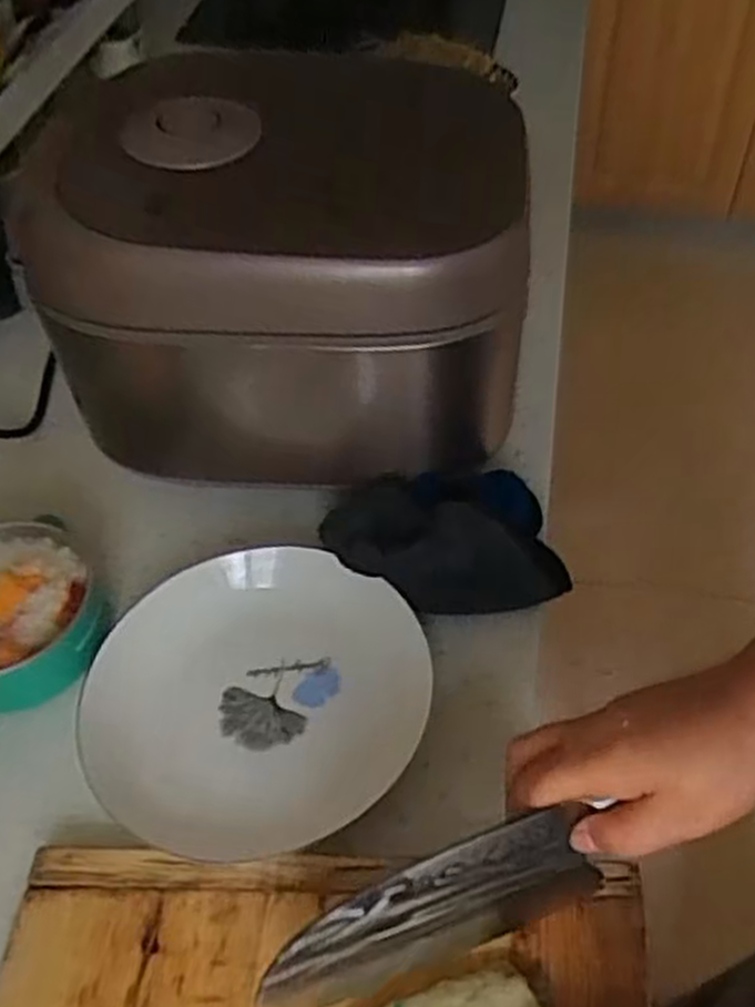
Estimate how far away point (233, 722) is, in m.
0.50
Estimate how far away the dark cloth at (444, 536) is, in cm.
57.9
